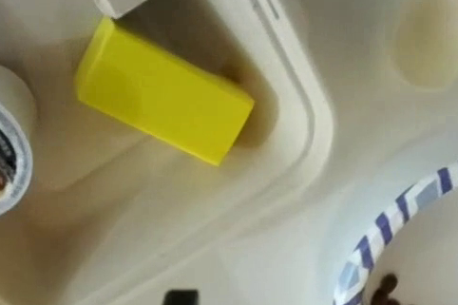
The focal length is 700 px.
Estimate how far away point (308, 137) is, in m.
0.278
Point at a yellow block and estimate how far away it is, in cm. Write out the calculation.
Pixel: (140, 85)
Opposite edges: (84, 54), (237, 134)
Span in the image = sqrt((237 - 84)^2 + (134 - 54)^2) = 173 px
True span ≈ 6.4 cm
Depth = focal length * true span / span in the image = 700 * 6.4 / 173 = 25.9 cm
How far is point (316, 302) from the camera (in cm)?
36.2
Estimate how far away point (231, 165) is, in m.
0.292
